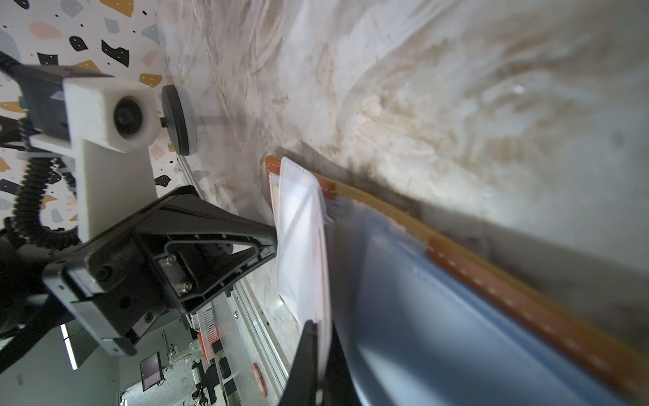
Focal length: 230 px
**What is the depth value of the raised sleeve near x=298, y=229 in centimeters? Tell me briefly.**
Around 11.2 centimeters.

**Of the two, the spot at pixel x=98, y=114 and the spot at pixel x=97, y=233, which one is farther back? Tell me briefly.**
The spot at pixel x=97, y=233 is more distant.

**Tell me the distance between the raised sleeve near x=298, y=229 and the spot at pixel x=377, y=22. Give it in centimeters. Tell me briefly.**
Best guess: 8.1 centimeters.

